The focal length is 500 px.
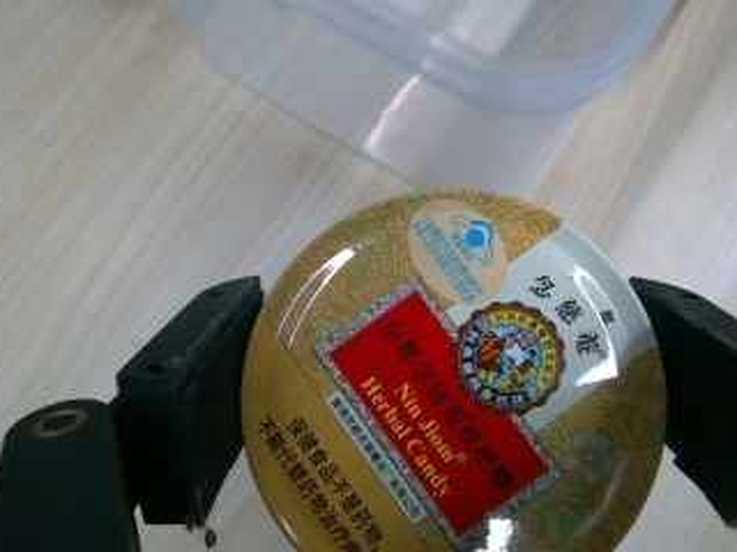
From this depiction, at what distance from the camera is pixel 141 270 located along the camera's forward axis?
8.60 inches

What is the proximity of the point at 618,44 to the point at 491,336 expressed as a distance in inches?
8.55

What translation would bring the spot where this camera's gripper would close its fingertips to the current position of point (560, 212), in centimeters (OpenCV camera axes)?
(6.7, -3.5, 9.9)

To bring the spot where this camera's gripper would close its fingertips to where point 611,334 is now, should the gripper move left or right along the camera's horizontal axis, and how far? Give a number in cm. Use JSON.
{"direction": "right", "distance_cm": 2.1}

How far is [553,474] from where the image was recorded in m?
0.073

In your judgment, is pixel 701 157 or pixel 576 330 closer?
pixel 576 330

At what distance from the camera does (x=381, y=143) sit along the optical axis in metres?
0.224

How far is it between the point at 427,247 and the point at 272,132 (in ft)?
0.564

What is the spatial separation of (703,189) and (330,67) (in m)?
0.176

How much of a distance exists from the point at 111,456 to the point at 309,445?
0.027m

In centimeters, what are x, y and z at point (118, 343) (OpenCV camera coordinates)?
(-10.3, 2.8, 21.2)

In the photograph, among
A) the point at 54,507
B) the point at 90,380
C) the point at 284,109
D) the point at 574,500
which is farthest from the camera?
the point at 284,109

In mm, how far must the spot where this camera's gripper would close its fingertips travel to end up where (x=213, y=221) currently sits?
140

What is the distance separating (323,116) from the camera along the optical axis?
229 mm

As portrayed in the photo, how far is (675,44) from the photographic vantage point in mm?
226

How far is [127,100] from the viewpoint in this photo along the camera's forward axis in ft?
0.780

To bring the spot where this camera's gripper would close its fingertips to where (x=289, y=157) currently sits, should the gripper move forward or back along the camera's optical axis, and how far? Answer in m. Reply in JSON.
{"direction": "forward", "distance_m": 0.113}

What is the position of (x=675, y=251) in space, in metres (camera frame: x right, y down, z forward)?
(0.131, -0.010, 0.204)

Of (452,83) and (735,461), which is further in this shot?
(452,83)

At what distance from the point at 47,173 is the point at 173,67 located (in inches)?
2.93

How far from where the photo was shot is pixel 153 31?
0.245 metres

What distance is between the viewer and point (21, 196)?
0.756 feet

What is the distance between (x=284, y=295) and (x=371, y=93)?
0.575ft

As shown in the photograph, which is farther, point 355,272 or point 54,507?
point 355,272

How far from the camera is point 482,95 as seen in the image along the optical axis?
22.6 cm

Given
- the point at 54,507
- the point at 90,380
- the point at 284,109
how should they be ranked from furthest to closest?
1. the point at 284,109
2. the point at 90,380
3. the point at 54,507

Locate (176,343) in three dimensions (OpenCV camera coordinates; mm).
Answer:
(-28, 10, 74)
